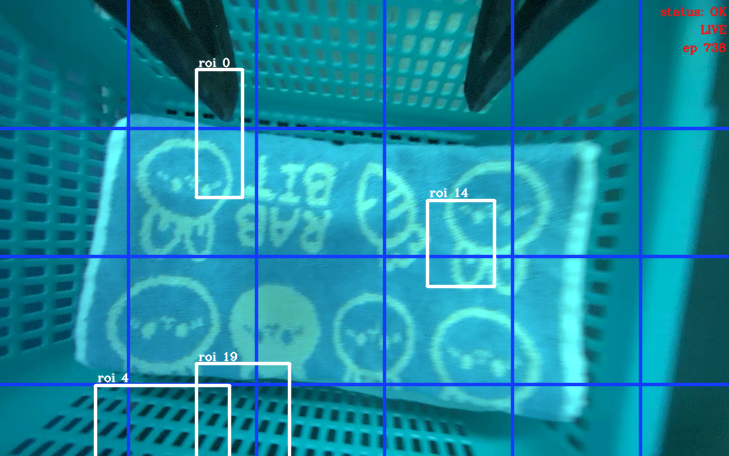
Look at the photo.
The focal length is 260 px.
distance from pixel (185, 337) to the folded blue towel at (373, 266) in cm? 11 cm.
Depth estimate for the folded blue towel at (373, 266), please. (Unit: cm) 15 cm.
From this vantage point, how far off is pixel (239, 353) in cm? 15 cm.
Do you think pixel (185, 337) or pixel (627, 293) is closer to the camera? Pixel (627, 293).
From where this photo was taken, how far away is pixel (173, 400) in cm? 16 cm.
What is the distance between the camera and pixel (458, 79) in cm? 16 cm.
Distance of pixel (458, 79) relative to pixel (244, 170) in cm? 14 cm.
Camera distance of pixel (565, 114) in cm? 15 cm.
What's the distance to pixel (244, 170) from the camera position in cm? 15 cm.
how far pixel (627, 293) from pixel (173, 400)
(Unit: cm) 25 cm.
